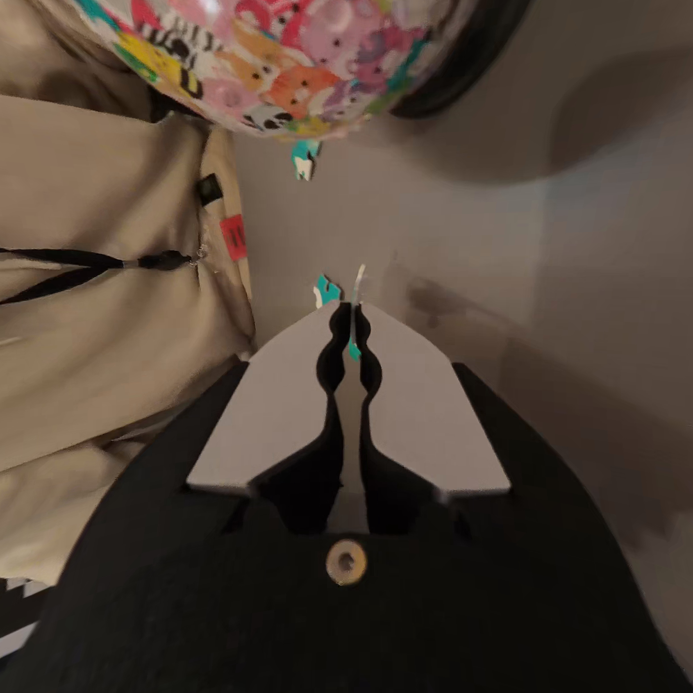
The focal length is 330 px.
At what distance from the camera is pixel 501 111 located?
11.3cm

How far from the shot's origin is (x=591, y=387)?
0.350 ft

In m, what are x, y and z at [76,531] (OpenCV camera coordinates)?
(-0.271, 0.184, 0.345)

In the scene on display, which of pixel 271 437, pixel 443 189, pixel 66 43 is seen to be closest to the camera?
pixel 271 437

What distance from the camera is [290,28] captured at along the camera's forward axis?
69 mm

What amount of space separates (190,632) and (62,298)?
0.438 meters

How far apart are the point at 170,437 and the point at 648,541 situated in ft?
0.458

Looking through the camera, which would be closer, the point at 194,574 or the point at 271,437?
the point at 194,574

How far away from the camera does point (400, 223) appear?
160 millimetres

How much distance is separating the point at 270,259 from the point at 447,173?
19.0 centimetres

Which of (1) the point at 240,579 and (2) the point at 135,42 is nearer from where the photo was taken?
(1) the point at 240,579

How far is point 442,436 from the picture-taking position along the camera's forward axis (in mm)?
74

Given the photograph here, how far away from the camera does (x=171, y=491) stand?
63mm

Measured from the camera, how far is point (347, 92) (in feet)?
0.285

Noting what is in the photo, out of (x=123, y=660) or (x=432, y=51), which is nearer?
(x=123, y=660)

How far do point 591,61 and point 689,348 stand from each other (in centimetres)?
8.5

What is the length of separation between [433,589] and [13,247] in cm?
48.9

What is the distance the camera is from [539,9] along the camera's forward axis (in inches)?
3.85

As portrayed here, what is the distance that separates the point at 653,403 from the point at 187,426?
0.413 feet

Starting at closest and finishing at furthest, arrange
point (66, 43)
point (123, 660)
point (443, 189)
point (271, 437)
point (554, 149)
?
point (123, 660) < point (271, 437) < point (554, 149) < point (443, 189) < point (66, 43)

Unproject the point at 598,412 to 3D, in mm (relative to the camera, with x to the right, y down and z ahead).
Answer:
(81, 21, 106)

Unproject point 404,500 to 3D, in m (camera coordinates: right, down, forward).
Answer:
(0.012, 0.032, 0.070)

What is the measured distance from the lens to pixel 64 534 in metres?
0.341
